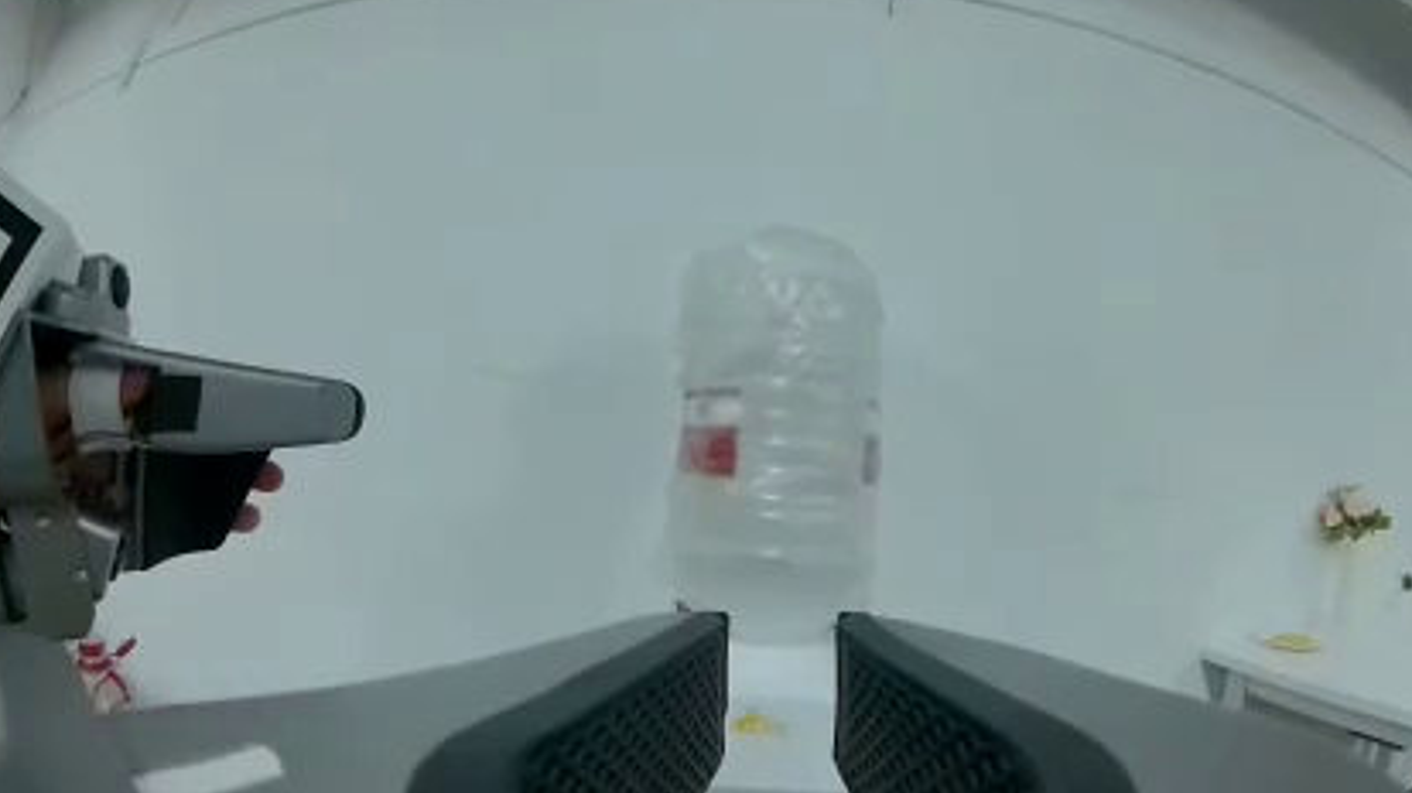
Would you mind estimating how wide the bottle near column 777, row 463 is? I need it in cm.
22.4 centimetres, roughly.

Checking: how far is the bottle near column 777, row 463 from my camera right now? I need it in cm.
54.3 centimetres from the camera.

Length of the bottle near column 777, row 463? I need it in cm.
47.6 centimetres or so.

